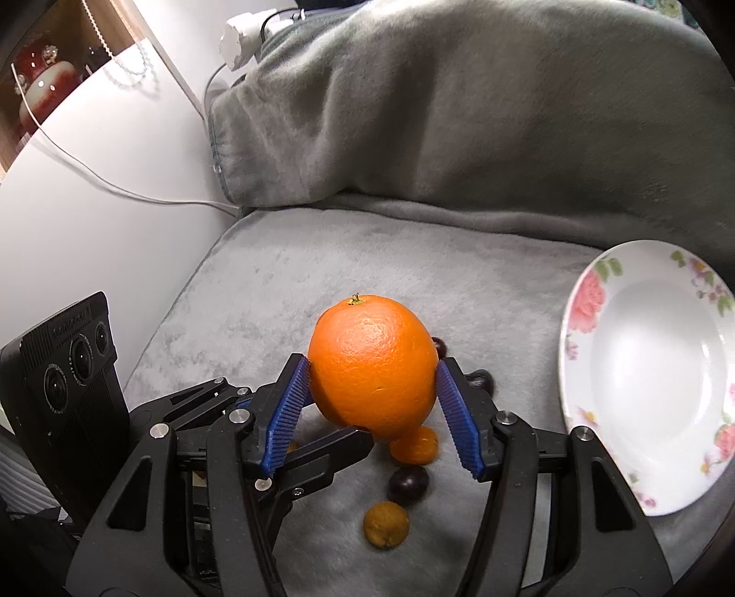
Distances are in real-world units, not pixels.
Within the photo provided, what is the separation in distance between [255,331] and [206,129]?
0.345 meters

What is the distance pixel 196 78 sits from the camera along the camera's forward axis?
0.940 ft

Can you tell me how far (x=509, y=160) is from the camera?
16.9 cm

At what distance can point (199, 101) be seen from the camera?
1.015ft

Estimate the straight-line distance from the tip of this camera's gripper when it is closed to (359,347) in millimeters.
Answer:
23

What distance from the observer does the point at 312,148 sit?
0.845ft

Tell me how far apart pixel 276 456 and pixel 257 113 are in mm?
335

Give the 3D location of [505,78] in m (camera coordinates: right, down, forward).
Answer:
(0.081, -0.127, 0.119)

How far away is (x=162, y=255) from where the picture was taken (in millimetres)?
352

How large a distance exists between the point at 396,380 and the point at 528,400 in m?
0.097

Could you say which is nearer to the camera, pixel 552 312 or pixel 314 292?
pixel 552 312

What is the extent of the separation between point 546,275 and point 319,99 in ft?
0.770

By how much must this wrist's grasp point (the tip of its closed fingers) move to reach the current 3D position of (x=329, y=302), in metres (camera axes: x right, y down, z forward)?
(-0.036, -0.026, 0.119)

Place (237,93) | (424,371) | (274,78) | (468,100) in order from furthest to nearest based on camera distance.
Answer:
(237,93), (274,78), (468,100), (424,371)

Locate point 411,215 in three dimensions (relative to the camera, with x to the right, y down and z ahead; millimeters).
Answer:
(42, -75, 274)

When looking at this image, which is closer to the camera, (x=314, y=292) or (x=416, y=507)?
(x=416, y=507)

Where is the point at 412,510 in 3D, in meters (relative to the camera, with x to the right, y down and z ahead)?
(0.025, 0.130, 0.127)

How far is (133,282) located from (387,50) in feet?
1.427

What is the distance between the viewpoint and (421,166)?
0.234 m

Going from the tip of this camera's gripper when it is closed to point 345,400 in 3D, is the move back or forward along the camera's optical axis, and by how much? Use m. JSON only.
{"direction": "back", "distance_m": 0.020}

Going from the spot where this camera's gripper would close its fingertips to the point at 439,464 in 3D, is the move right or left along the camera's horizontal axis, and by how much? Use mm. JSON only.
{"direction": "right", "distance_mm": 40}

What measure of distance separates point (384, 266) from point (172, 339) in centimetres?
30.4

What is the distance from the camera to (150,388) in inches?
10.93

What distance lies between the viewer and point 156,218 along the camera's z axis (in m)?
0.329

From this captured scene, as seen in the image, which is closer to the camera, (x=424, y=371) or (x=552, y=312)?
(x=424, y=371)

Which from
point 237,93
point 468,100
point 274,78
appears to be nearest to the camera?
point 468,100

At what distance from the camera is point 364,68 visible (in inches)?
6.37
